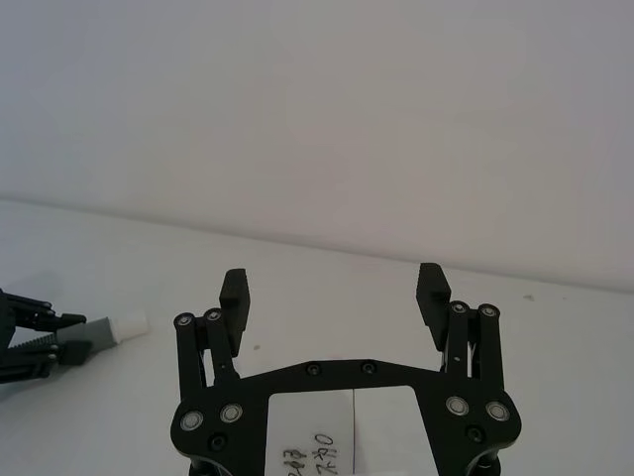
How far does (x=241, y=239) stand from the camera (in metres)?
0.46

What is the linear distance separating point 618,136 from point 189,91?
418 mm

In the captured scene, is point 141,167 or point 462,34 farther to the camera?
point 141,167

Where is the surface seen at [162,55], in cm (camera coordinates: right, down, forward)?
(-15.8, -18.5, 39.1)

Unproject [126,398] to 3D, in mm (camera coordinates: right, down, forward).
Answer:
(-138, 115, 277)

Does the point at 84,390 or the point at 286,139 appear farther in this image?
the point at 286,139

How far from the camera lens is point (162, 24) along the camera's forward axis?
0.38m

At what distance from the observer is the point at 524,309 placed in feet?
1.25

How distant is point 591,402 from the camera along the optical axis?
0.30 m

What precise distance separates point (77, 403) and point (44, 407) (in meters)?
0.02

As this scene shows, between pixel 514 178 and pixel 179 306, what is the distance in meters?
0.35

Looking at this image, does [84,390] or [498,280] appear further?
[498,280]

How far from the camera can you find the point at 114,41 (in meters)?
0.39

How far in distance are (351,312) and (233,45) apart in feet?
0.92

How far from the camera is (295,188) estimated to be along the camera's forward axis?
444mm

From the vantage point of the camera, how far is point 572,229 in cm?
40.7

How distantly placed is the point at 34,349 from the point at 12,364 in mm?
14

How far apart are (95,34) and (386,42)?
291 mm

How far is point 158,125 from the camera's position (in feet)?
1.42

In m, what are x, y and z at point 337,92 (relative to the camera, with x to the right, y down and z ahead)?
(0.018, -0.142, 0.379)

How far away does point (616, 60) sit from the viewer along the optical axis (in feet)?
1.07
